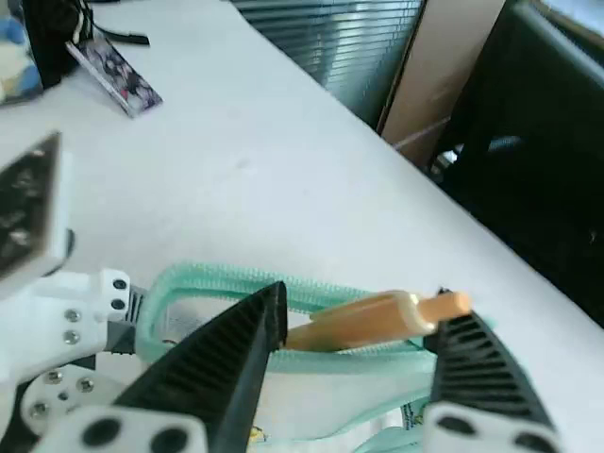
depth reading for the spot at pixel (198,220):
404 mm
Euclidean the spot at pixel (492,37)–the spot at pixel (123,230):
1304 mm
the spot at pixel (492,37) vs the spot at pixel (123,230) nearer:
The spot at pixel (123,230)
